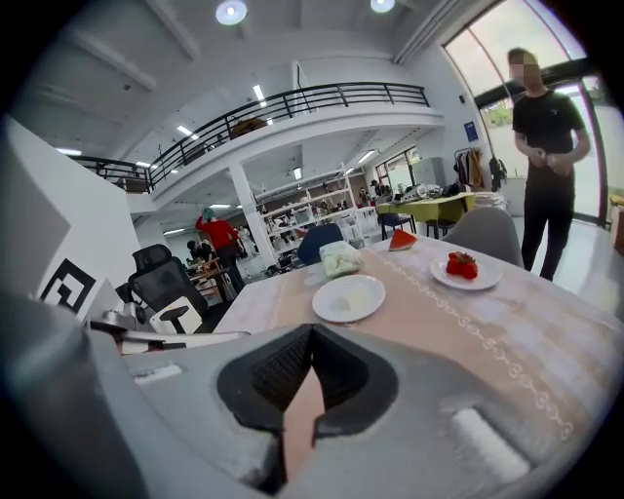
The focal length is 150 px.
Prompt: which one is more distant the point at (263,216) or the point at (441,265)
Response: the point at (263,216)

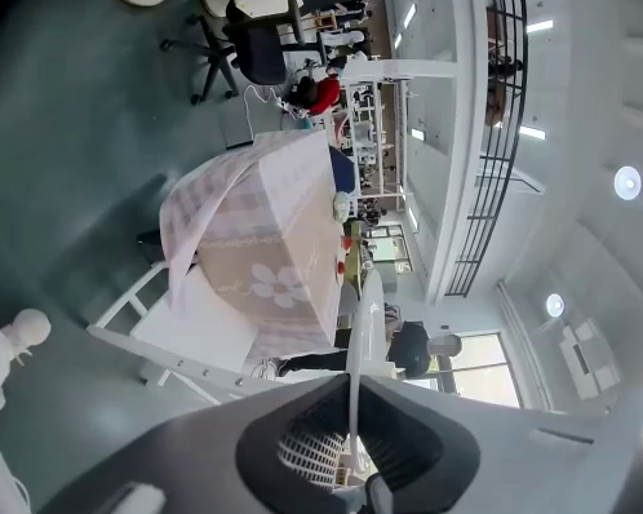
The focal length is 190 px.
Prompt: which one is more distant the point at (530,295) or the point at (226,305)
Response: the point at (530,295)

